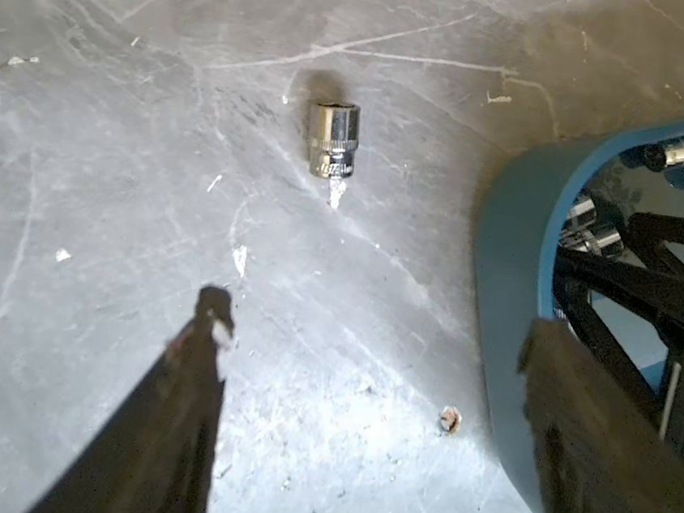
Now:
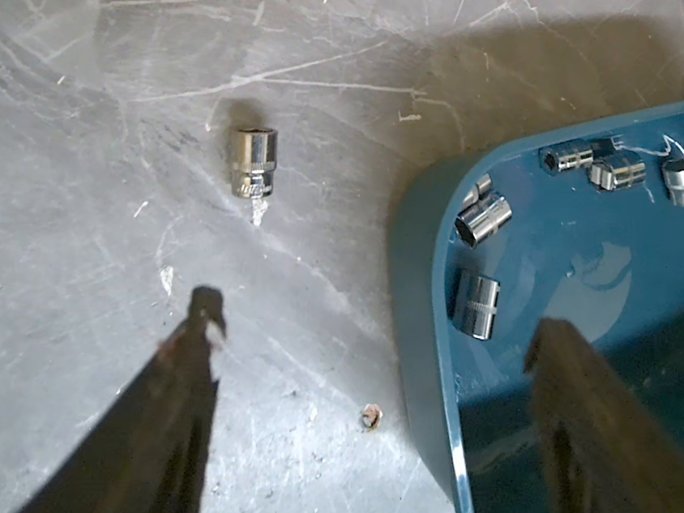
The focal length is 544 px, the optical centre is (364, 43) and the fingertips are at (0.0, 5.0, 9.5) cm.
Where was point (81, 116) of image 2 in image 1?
[155, 81]
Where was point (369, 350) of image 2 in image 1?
[449, 349]
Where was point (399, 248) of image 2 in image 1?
[484, 241]
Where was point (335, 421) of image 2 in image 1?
[412, 422]
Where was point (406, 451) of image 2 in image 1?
[486, 460]
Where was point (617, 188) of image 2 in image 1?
out of view
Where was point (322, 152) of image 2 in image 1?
[404, 133]
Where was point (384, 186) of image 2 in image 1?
[470, 173]
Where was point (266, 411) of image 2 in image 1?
[340, 406]
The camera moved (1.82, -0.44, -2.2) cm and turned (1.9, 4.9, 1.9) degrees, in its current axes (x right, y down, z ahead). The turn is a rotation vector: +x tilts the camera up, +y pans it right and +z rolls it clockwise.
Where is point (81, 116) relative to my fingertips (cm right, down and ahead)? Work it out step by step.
Match in image 1: (155, 81)
Lens distortion: small
Without the rotation = (155, 81) rotated by (-1.9, -4.9, -1.9) degrees = (101, 109)
Disparity in x = 101 - 81 = 20 px
Pixels from centre = 101 - 364 = -263 px
Depth = (focal length * move right - pixels from centre * move ahead) / disparity = (544 * 1.82 - (-263) * (-2.2)) / 20 = (990.08 - 578.6) / 20 = 411.48 / 20 = 20.6 cm
Right of the camera: about -10.8 cm
Down from the camera: about 2.6 cm
Offset = (right, down, depth) - fingertips = (-10.8, 2.6, 20.6) - (0.0, 5.0, 9.5) = (-10.8, -2.4, 11.1) cm
Between the fingers? no
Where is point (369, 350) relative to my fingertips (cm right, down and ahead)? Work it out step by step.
Match in image 1: (449, 349)
Lens distortion: small
Without the rotation = (449, 349) rotated by (-1.9, -4.9, -1.9) degrees = (413, 368)
Disparity in x = 413 - 369 = 44 px
Pixels from centre = 413 - 364 = 49 px
Depth = (focal length * move right - pixels from centre * move ahead) / disparity = (544 * 1.82 - 49 * (-2.2)) / 44 = (990.08 - (-107.8)) / 44 = 1097.88 / 44 = 25.0 cm
Right of the camera: about 0.2 cm
Down from the camera: about 13.2 cm
Offset = (right, down, depth) - fingertips = (0.2, 13.2, 25.0) - (0.0, 5.0, 9.5) = (0.2, 8.2, 15.5) cm
Between the fingers? no
